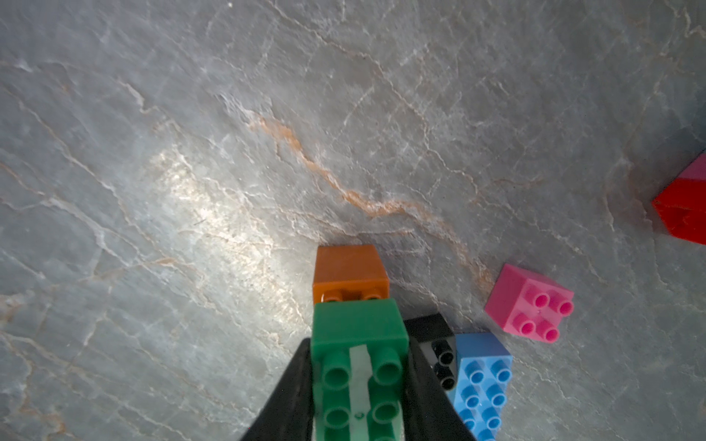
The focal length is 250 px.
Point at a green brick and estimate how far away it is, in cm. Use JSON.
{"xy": [361, 322], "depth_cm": 7.8}
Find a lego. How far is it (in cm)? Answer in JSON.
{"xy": [528, 305], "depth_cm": 13.6}
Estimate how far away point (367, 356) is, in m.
0.072
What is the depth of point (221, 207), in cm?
12.5
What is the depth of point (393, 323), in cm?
7.7
